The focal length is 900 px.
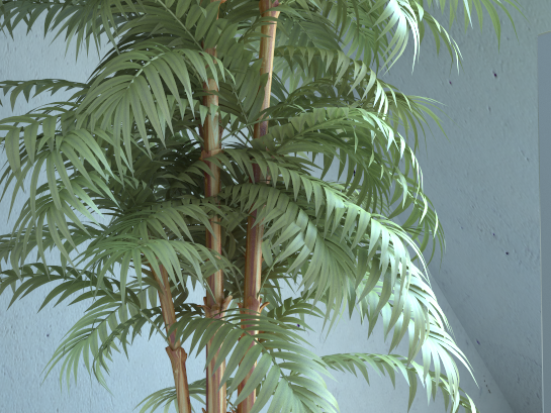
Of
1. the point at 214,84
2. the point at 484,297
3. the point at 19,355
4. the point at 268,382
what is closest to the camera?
the point at 268,382

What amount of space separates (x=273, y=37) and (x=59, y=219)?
553 mm

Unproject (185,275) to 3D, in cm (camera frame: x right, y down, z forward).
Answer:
(-17, 13, 165)

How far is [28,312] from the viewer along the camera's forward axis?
7.76 ft

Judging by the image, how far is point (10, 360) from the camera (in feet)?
7.66

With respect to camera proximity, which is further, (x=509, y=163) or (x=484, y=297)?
(x=484, y=297)

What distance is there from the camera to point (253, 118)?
1446mm

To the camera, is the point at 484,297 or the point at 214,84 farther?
the point at 484,297

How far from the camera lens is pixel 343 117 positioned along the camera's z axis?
4.45 ft

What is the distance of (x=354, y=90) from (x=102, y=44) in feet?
2.53

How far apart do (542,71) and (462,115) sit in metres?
2.11

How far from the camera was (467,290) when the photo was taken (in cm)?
296

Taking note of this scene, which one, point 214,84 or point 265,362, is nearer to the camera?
point 265,362

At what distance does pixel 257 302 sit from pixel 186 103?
34 centimetres

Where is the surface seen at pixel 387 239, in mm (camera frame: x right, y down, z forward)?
(151, 45, 1209)

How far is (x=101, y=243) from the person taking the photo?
1218 mm

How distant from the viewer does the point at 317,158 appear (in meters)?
2.86

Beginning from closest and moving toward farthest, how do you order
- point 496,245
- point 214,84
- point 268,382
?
1. point 268,382
2. point 214,84
3. point 496,245

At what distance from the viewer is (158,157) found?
142cm

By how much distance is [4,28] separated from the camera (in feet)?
7.81

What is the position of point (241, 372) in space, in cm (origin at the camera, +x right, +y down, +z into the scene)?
(-5, 23, 122)

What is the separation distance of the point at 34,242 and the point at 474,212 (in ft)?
5.53

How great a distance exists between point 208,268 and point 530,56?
3.83ft
